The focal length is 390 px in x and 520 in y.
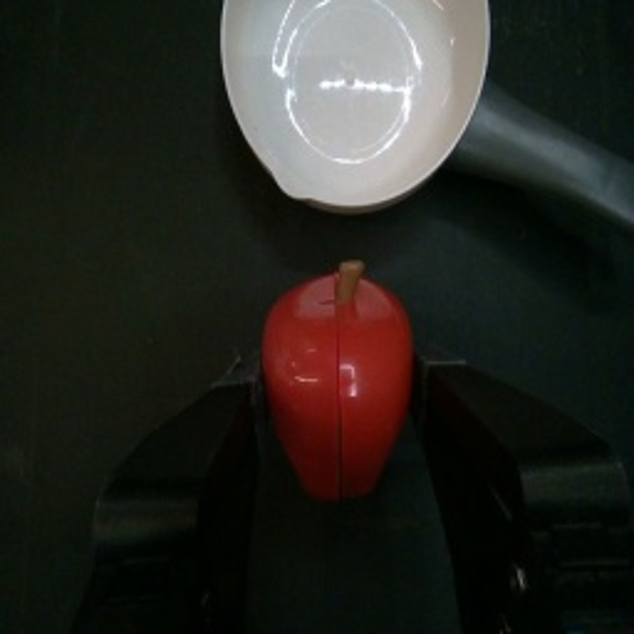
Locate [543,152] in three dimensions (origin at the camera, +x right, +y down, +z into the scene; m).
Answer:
(0.094, -0.052, 0.160)

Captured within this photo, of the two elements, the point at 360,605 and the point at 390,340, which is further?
the point at 360,605

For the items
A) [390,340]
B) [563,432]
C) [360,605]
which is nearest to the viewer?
[563,432]

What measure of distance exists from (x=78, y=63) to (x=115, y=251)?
85 mm

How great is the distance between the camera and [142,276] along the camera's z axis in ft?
0.639

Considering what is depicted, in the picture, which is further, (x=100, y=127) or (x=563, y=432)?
(x=100, y=127)

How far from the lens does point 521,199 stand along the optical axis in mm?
184

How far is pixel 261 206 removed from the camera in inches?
7.65

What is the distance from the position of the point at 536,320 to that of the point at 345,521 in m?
0.111

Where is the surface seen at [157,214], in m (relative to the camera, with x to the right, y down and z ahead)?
(-0.081, -0.040, 0.198)

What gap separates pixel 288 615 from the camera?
173 mm

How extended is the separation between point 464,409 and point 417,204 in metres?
0.112

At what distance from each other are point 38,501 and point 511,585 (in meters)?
0.205

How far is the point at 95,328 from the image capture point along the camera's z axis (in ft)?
0.633

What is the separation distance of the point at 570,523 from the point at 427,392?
4.9cm

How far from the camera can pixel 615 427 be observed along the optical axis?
0.170 m

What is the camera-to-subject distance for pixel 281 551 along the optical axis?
176 millimetres

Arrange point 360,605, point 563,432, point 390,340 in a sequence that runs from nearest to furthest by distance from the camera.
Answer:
1. point 563,432
2. point 390,340
3. point 360,605

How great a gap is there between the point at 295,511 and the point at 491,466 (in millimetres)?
114

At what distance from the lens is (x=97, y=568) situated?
70 millimetres

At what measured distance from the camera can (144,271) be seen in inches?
7.67

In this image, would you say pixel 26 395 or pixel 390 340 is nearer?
pixel 390 340

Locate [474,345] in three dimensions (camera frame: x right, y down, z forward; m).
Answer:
(0.073, 0.009, 0.179)
